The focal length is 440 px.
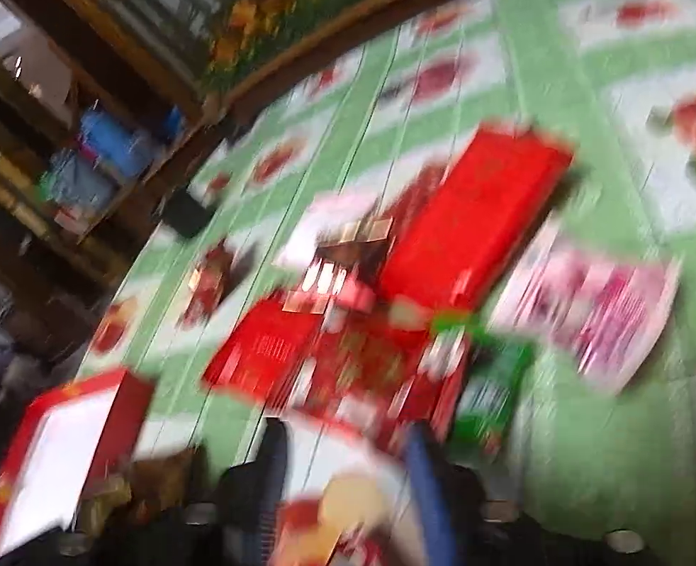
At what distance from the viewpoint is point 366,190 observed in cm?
30.7

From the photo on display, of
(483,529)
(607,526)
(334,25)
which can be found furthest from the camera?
(334,25)

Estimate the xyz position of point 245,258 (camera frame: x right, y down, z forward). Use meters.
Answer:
(-0.086, -0.021, 0.361)

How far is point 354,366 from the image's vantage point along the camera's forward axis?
6.07 inches

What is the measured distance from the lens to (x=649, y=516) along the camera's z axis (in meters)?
0.090

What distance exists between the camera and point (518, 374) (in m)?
0.147

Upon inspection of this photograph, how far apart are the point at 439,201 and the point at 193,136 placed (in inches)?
59.21

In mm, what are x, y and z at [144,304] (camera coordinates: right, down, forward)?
(-236, 22, 468)

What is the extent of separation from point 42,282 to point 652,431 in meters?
4.198

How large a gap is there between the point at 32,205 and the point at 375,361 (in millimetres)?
2493

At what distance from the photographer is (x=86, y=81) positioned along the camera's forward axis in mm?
1355

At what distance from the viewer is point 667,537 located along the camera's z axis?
8.3 centimetres

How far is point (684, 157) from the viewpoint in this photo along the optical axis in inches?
6.11

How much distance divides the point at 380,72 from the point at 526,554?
1.667ft

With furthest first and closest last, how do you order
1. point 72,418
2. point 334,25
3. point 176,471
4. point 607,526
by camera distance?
point 334,25 → point 72,418 → point 176,471 → point 607,526

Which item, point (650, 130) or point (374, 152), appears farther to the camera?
point (374, 152)

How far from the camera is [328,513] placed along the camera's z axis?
0.160 m

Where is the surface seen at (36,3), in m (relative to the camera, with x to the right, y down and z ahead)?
(-1.217, -1.147, 1.128)

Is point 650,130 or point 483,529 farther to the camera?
point 650,130

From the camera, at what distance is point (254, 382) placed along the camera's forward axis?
0.195m

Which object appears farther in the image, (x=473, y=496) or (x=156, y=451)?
(x=156, y=451)

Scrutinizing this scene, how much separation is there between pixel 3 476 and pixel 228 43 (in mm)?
1383

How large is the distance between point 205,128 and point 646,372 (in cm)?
161.1
